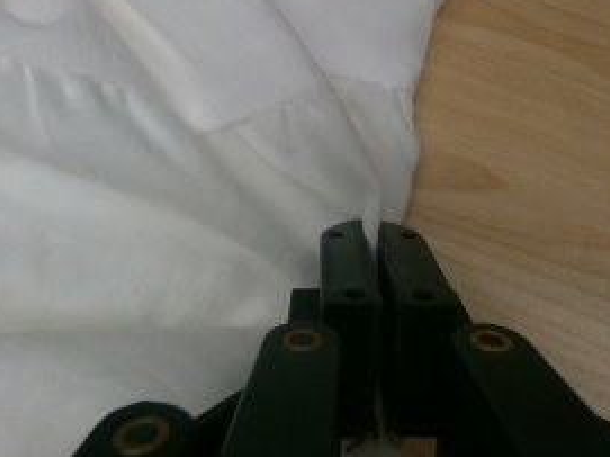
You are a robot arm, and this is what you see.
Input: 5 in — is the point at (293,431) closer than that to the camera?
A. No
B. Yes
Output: B
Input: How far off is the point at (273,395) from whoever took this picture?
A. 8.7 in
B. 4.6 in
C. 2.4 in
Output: C
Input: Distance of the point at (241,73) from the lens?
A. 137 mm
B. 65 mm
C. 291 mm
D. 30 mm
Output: A
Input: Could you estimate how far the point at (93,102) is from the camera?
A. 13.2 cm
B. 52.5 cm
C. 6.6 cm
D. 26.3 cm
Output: A
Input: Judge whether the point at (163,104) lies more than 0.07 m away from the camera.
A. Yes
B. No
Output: A
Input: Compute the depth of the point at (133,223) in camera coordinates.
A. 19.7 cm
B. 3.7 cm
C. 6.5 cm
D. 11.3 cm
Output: D
